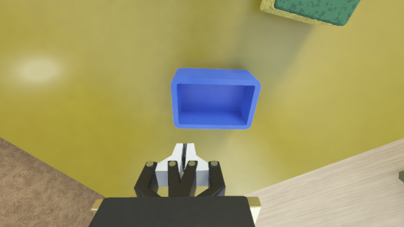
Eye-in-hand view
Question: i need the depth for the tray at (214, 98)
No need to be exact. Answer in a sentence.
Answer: That's 20 centimetres.

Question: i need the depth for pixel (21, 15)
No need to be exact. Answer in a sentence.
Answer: That's 15 centimetres.

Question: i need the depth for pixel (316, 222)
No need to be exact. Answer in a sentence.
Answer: That's 203 centimetres.

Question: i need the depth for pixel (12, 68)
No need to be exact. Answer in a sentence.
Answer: That's 18 centimetres.

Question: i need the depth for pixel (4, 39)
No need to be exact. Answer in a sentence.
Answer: That's 16 centimetres.

